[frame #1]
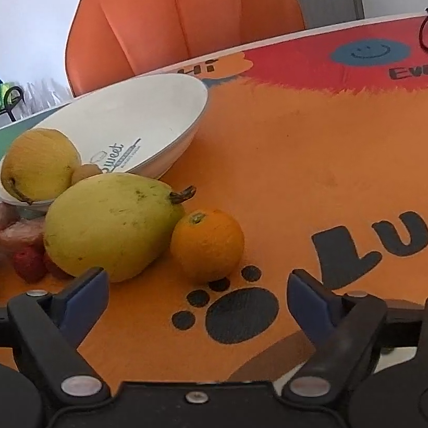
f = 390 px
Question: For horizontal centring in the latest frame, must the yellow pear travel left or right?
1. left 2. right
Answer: 2

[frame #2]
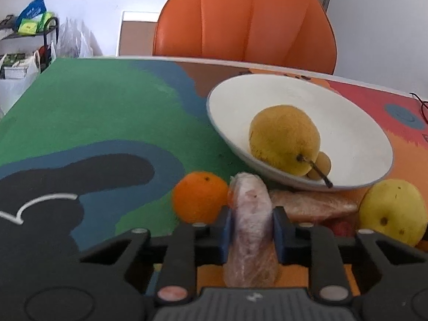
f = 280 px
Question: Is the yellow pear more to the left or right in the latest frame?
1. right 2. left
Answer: 1

